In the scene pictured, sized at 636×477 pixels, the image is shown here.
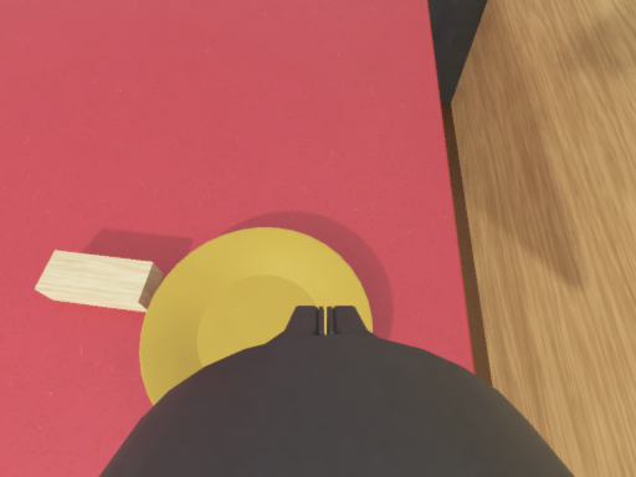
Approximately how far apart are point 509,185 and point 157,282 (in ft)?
3.137

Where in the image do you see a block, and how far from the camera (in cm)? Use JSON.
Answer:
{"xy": [99, 281], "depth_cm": 32.5}

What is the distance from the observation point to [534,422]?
0.845 metres

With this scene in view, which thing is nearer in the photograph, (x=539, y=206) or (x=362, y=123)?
(x=362, y=123)

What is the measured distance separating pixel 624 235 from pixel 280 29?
60.7cm

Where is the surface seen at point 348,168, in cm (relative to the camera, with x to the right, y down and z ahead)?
(3.2, -7.5, 41.4)

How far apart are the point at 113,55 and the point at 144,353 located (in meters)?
0.416

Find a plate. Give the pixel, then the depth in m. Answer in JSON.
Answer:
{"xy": [239, 299], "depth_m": 0.338}

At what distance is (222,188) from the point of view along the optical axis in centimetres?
40.4

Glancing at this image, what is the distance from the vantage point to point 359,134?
0.438m

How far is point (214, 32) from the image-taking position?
0.535 meters

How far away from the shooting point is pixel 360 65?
1.631 ft

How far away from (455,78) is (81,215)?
1.491m

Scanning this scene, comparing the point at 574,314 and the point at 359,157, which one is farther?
the point at 574,314

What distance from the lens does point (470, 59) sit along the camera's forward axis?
1402 millimetres

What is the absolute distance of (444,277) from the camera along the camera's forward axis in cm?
35.1

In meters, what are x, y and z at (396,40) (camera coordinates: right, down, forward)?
(0.106, -0.265, 0.521)

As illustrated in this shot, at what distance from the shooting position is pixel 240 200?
0.395 m

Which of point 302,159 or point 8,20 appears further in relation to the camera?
point 8,20
